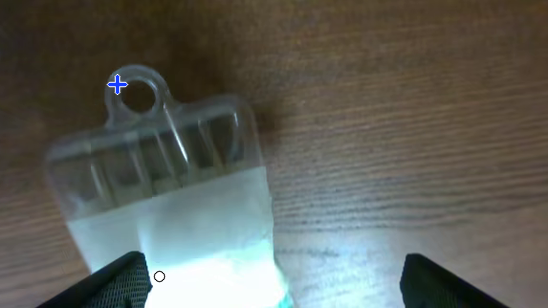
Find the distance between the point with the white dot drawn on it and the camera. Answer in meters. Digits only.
0.122
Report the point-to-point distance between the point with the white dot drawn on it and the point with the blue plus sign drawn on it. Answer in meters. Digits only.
0.078
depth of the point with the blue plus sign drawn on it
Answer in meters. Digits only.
0.120
